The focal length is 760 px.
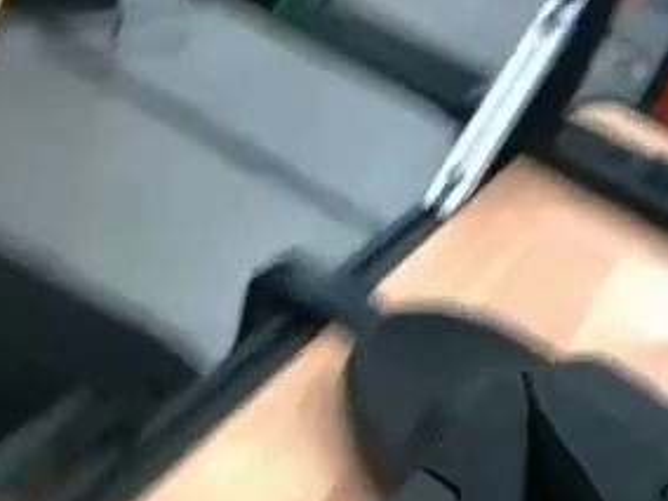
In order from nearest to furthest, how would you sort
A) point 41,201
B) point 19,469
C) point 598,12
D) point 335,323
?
point 19,469 < point 335,323 < point 598,12 < point 41,201

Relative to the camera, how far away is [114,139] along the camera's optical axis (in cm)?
199.4

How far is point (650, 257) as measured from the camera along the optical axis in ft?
1.386

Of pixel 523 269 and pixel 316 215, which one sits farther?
pixel 316 215

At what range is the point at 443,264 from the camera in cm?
36.7

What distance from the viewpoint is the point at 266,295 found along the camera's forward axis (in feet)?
1.042

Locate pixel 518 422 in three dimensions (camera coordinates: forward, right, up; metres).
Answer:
(0.083, 0.021, -0.019)

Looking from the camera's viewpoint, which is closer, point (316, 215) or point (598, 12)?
point (598, 12)

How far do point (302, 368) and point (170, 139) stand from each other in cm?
184.4

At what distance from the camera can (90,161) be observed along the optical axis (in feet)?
6.255

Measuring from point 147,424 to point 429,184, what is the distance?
21.8 centimetres

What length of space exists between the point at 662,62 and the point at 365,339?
2117mm

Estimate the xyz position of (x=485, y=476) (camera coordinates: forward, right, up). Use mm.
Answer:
(69, 14, -21)

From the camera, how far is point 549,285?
0.374 m

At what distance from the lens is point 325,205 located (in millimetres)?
1974

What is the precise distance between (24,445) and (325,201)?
1.802 metres

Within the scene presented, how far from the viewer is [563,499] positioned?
0.077 m

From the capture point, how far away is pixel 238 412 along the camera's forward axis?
26.6 cm

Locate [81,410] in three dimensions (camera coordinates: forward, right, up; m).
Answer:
(0.233, -0.073, -0.047)

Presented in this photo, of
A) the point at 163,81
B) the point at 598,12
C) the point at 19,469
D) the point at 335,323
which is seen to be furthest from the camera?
the point at 163,81

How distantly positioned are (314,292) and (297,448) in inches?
2.97

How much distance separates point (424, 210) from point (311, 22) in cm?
21.6

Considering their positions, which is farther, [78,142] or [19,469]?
[78,142]
